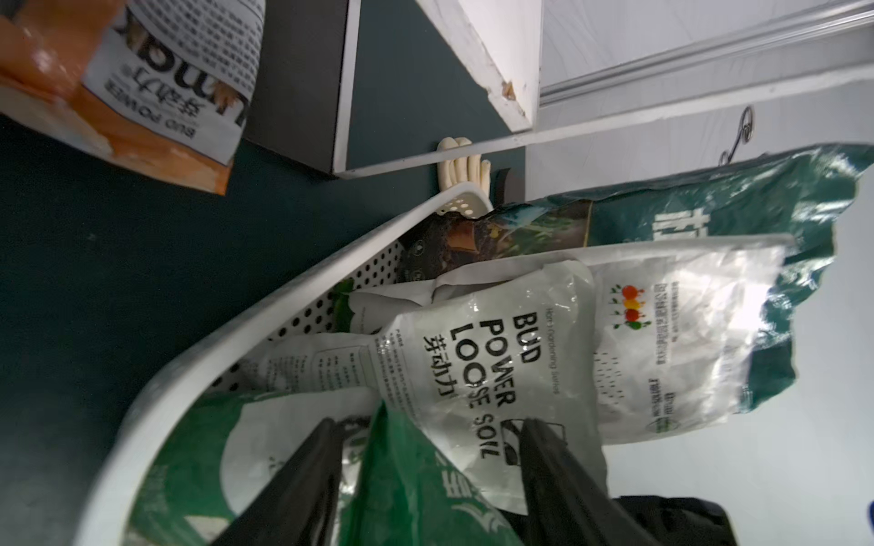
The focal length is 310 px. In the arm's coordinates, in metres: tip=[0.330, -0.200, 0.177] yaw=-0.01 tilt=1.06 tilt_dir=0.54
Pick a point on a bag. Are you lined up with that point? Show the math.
Bag: at (129, 78)
Where the gripper would land if it went straight down: (380, 418)
Gap right in the picture: about -0.048 m
Gap up in the picture: about 0.113 m
Picture right, in the arm's axes = (cos(yaw), sin(yaw)) = (cos(-0.01), sin(-0.01)) = (1.000, -0.010)
Picture up, in the arm's axes = (-sin(yaw), cos(yaw)) = (0.010, 1.000)
Move = gap right * picture right + gap up * picture up = -0.048 * (1.000, -0.010) + 0.113 * (0.010, 1.000) = (-0.047, 0.113) m
Goal = tip + move = (0.330, -0.200) + (-0.047, 0.113) = (0.283, -0.087) m
Distance to move = sqrt((-0.047)^2 + 0.113^2) = 0.122 m
Lined up (within 0.02 m)? 0.122 >= 0.02, so no
